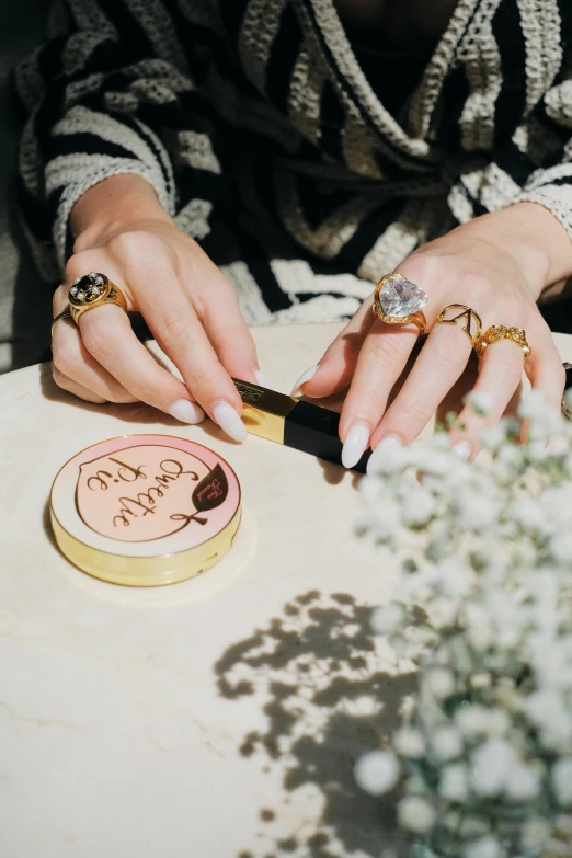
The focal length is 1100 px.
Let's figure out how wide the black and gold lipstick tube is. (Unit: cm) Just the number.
2.1
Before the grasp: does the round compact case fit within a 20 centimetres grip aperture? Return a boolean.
True
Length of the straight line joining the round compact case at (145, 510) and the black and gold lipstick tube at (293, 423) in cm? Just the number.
8.5
